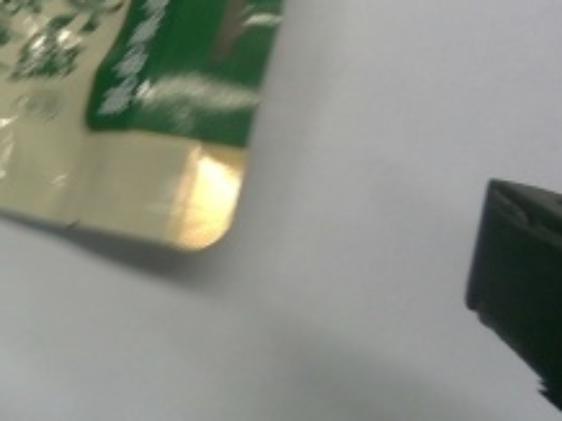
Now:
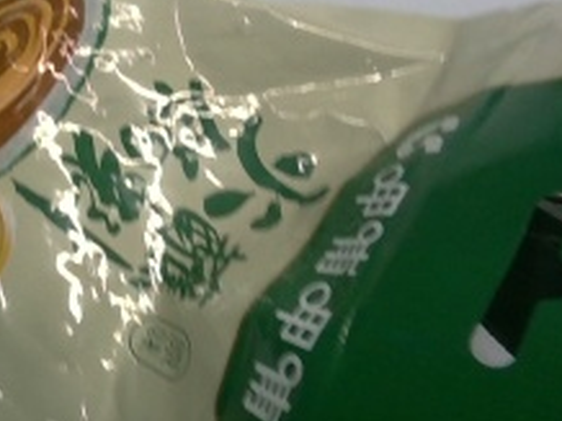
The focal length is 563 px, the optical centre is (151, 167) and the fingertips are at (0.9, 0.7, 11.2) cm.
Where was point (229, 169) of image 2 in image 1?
[61, 4]
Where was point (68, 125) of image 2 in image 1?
out of view
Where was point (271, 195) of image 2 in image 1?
[90, 12]
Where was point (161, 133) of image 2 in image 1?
out of view
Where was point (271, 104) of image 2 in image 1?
out of view
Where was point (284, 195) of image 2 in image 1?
[98, 10]
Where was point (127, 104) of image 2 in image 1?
out of view
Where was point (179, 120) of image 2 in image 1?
out of view
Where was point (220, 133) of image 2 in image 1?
out of view
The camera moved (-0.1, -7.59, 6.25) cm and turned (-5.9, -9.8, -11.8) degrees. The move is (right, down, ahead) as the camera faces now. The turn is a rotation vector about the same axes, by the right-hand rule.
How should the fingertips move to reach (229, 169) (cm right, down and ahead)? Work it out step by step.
Match in image 1: (61, 4)
Lens distortion: small
With the camera's turn undone = (61, 4) rotated by (5.9, 9.8, 11.8) degrees = (198, -65)
Parallax in y = -65 - 169 = -234 px
Pixels from centre = -65 - 167 = -232 px
Depth = (focal length * move down - pixels from centre * move ahead) / parallax = (563 * (-7.59) - (-232) * 6.25) / (-234) = (-4273.17 - (-1450)) / (-234) = -2823.17 / (-234) = 12.1 cm
Right of the camera = (x - centre x) * depth / focal length = (229 - 151) * 12.1 / 563 = 1.7 cm
Down from the camera = (y - centre y) * depth / focal length = (169 - 167) * 12.1 / 563 = 0.0 cm
From the fingertips = (right, down, depth) - fingertips = (1.7, 0.0, 12.1) - (0.9, 0.7, 11.2) = (0.8, -0.7, 0.9) cm
Would closing now pinch that exact spot? maybe
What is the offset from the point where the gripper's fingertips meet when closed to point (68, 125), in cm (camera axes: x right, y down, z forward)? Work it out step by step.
Match in image 1: out of view, so can't triangulate
Depth: about 12.4 cm
Right of the camera = (x - centre x) * depth / focal length = (68 - 151) * 12.4 / 563 = -1.8 cm
Down from the camera = (y - centre y) * depth / focal length = (125 - 167) * 12.4 / 563 = -0.9 cm
From the fingertips = (right, down, depth) - fingertips = (-1.8, -0.9, 12.4) - (0.9, 0.7, 11.2) = (-2.7, -1.6, 1.2) cm
Would closing now pinch that exact spot? no
